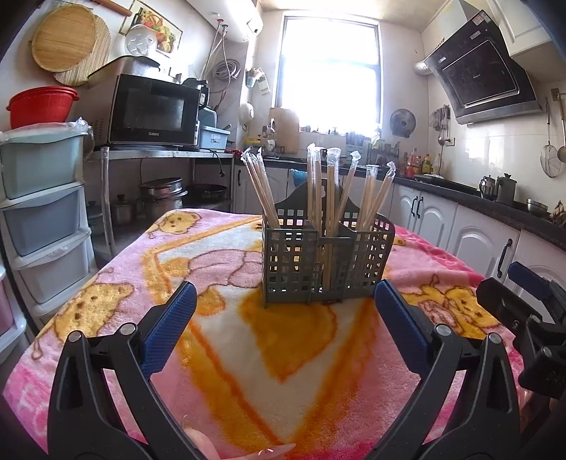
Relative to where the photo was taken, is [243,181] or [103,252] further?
[243,181]

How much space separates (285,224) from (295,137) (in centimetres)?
192.4

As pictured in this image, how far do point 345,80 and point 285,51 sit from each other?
75.8 centimetres

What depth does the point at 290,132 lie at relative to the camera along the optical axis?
79.41 inches

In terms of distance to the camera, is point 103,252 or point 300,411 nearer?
point 300,411

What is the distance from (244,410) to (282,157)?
2101mm

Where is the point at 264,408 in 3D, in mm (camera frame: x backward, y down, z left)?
(-131, 150, 15)

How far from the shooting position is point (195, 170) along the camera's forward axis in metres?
1.686

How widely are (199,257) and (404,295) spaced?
14.40 inches

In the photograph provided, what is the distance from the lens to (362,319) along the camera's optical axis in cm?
25.2

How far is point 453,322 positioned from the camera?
0.223 meters

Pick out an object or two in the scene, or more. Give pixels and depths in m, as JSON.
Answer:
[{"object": "pink cartoon blanket", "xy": [106, 308], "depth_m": 0.203}, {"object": "table", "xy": [219, 357], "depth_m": 0.181}, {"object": "dark grid-walled utensil holder", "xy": [327, 262], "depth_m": 0.272}]

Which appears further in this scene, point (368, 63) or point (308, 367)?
point (368, 63)

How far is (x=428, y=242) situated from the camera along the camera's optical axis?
0.557m

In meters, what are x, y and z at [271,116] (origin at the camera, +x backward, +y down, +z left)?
(-1.976, -1.082, 0.114)

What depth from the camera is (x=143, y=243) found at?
0.403 m

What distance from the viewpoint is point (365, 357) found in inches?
7.43

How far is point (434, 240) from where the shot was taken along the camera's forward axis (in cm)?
88.9
